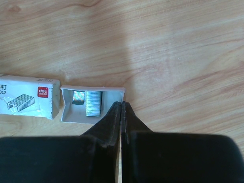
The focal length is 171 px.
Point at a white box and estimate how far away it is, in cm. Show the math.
Pixel: (22, 96)
Edge pixels: (19, 114), (23, 76)
Size in the image = √((23 - 19)² + (114 - 76)²) = 38 px
True size ≈ 3.1 cm
Depth = focal length × true size / size in the image = 171 × 3.1 / 38 = 14.0 cm
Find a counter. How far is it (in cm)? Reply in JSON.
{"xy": [192, 52], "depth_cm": 14.5}
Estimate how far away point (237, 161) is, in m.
0.03
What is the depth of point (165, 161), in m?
0.03
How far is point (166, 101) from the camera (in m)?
0.16
